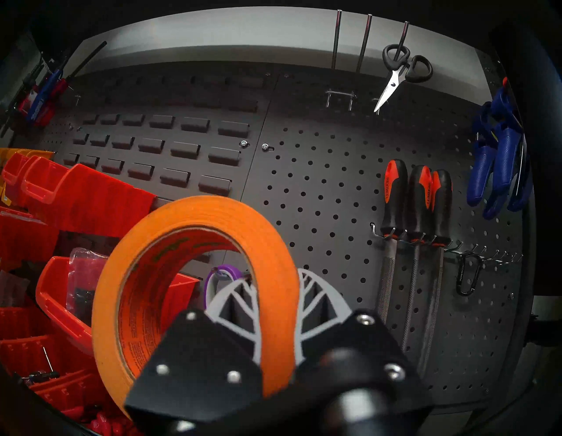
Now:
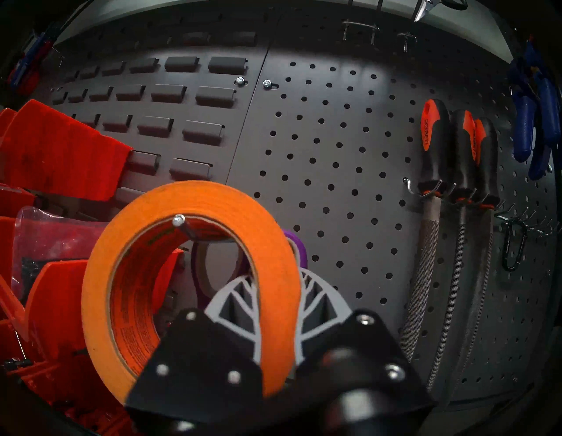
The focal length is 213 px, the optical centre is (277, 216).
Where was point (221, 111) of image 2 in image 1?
[229, 168]
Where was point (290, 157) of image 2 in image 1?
[282, 206]
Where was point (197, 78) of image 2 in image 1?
[208, 138]
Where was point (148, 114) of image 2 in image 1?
[169, 167]
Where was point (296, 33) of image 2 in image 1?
[289, 101]
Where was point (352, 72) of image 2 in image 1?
[332, 136]
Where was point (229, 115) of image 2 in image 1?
[235, 171]
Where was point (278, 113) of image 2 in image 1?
[274, 171]
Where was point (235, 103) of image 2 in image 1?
[240, 161]
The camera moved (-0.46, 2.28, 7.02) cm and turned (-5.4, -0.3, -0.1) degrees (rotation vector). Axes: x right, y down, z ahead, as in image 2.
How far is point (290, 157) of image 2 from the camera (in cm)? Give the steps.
Same point in image 1: (282, 206)
Lens distortion: small
Without the rotation = (282, 206) rotated by (5.4, 0.3, 0.1) degrees = (283, 186)
Parallax in y = 186 - 157 = 29 px
Pixels from centre = 186 - 216 = -30 px
Depth = (focal length * move down - pixels from centre * move ahead) / parallax = (213 * 2.28 - (-30) * 7.02) / 29 = (485.64 - (-210.6)) / 29 = 696.24 / 29 = 24.0 cm
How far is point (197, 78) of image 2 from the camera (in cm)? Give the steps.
Same point in image 1: (208, 138)
Lens distortion: too large to triangulate
Depth by eye: about 26.6 cm
